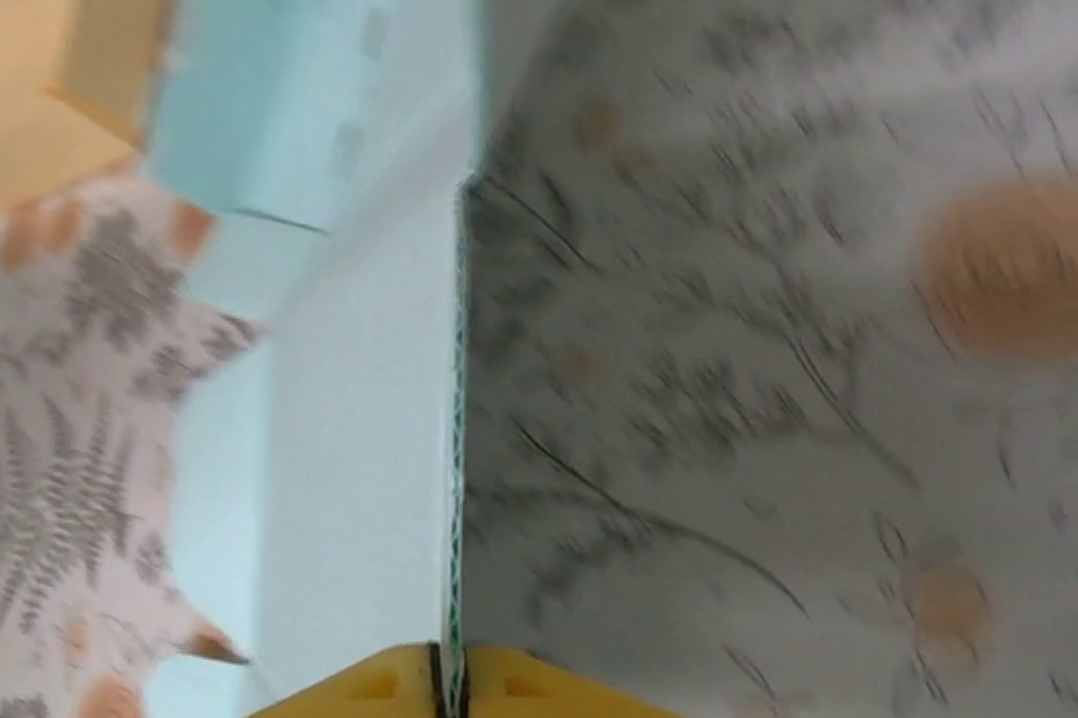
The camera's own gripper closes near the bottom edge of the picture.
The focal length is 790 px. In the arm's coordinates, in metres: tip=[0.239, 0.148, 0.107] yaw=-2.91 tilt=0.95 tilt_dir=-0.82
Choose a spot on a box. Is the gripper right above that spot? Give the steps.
Box: pixel (33, 83)
Spot straight below the gripper: (699, 670)
Gap right in the image ≈ -0.227 m
Gap up in the image ≈ 0.230 m
Image right, in the arm's axes = (cos(yaw), sin(yaw)) = (cos(-2.91), sin(-2.91)) = (-0.973, -0.230)
Image up, in the arm's axes = (-sin(yaw), cos(yaw)) = (0.230, -0.973)
Move = gap right × image right + gap up × image up = -0.227 × (-0.973, -0.230) + 0.230 × (0.230, -0.973) = (0.274, -0.172) m
Target = tip + move = (0.239, 0.148) + (0.274, -0.172) = (0.513, -0.024) m
Length of the move = √(0.274² + (-0.172)²) = 0.324 m
Lined up (within 0.02 m)? 0.324 ≥ 0.02, so no
